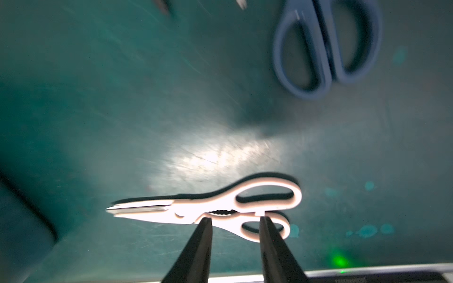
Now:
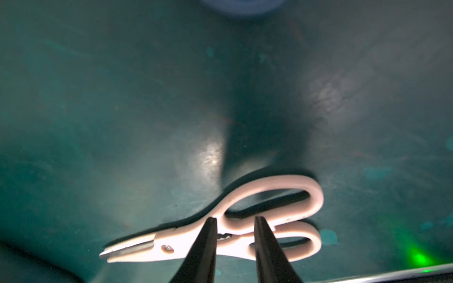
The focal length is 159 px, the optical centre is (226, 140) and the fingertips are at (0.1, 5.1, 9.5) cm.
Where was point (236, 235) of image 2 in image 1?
[238, 212]
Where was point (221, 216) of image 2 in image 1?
[233, 197]
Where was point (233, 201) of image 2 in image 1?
[244, 188]
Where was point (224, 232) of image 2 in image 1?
[231, 209]
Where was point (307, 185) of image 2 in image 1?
[293, 187]
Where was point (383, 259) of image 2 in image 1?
[321, 255]
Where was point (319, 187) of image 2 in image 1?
[299, 191]
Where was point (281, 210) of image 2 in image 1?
[271, 200]
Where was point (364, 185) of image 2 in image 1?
[323, 198]
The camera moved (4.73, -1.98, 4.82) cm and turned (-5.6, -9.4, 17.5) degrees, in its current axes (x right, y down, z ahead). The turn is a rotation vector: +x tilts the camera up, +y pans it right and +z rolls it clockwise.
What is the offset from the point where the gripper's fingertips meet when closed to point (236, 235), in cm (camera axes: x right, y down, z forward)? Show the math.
Same point in image 1: (238, 212)
Lens distortion: small
Without the rotation = (238, 212) rotated by (5.6, 9.4, -17.5) degrees = (283, 186)
Parallax in y = 186 - 235 = -49 px
Pixels from centre = 186 - 140 = 46 px
Depth = (focal length * move down - pixels from centre * move ahead) / parallax = (159 * (-1.98) - 46 * 4.82) / (-49) = (-314.82 - 221.72) / (-49) = -536.54 / (-49) = 10.9 cm
Right of the camera ~ 0.7 cm
Down from the camera ~ 6.1 cm
Offset = (right, down, depth) - fingertips = (0.7, 6.1, 10.9) - (0.1, 5.1, 9.5) = (0.6, 1.0, 1.4) cm
If I closed now, would that point be between the fingertips? maybe
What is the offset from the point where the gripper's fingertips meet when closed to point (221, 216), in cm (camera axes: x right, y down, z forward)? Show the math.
Same point in image 1: (233, 197)
Lens distortion: small
Without the rotation = (233, 197) rotated by (5.6, 9.4, -17.5) degrees = (273, 173)
Parallax in x = 273 - 221 = 52 px
Pixels from centre = 273 - 226 = 47 px
Depth = (focal length * move right - pixels from centre * move ahead) / parallax = (159 * 4.73 - 47 * 4.82) / 52 = (752.07 - 226.54) / 52 = 525.53 / 52 = 10.1 cm
Right of the camera ~ -0.3 cm
Down from the camera ~ 4.5 cm
Offset = (right, down, depth) - fingertips = (-0.3, 4.5, 10.1) - (0.1, 5.1, 9.5) = (-0.4, -0.6, 0.6) cm
If I closed now, would that point be between the fingertips? maybe
